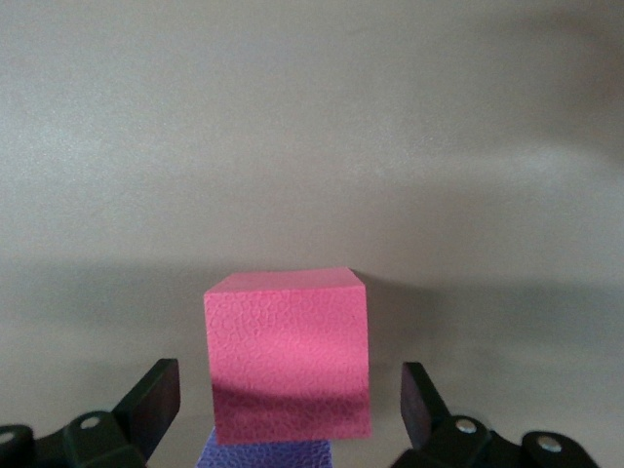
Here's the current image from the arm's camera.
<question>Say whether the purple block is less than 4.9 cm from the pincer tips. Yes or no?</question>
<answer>Yes</answer>
